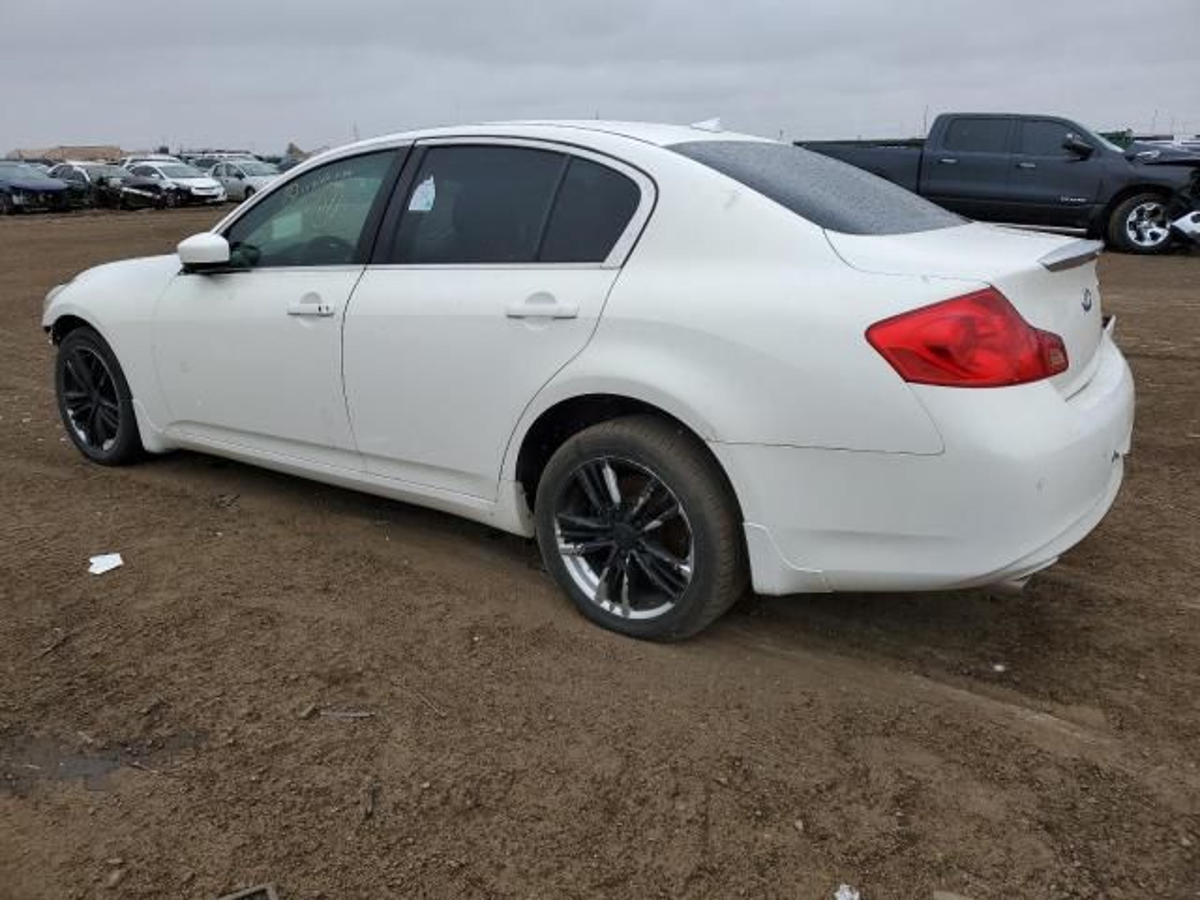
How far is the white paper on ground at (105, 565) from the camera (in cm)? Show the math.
Edges: (87, 567), (123, 560)
Physical size ≈ 14.4 cm
Apparent size = √((123 − 87)² + (567 − 560)²) = 37 px
Focal length ≈ 1010 px
Distance = focal length × physical size / apparent size = 1010 × 14.4 / 37 = 393.1 cm
